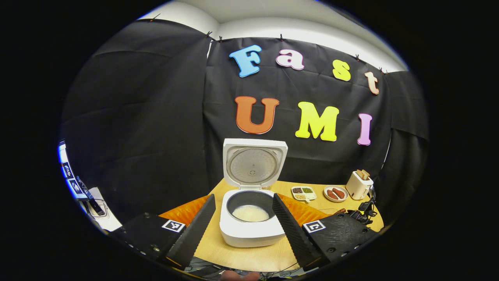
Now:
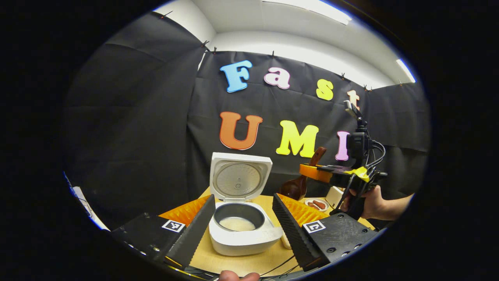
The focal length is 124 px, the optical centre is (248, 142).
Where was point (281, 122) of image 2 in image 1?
[299, 104]
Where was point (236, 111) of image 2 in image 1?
[250, 94]
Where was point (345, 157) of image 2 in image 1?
[367, 142]
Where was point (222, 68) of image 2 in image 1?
[231, 55]
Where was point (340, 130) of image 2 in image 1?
[361, 112]
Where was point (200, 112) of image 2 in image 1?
[215, 100]
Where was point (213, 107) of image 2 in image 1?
[227, 93]
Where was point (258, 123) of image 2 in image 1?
[274, 106]
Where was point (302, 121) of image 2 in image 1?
[321, 103]
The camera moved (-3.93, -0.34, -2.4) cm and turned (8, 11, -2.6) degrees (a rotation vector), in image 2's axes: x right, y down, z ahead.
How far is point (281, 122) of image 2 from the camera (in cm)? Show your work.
Match in image 1: (299, 104)
Lens distortion: too large to triangulate
Estimated depth ≈ 94.0 cm
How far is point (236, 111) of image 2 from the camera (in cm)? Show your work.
Match in image 1: (250, 94)
Lens distortion: too large to triangulate
Estimated depth ≈ 93.4 cm
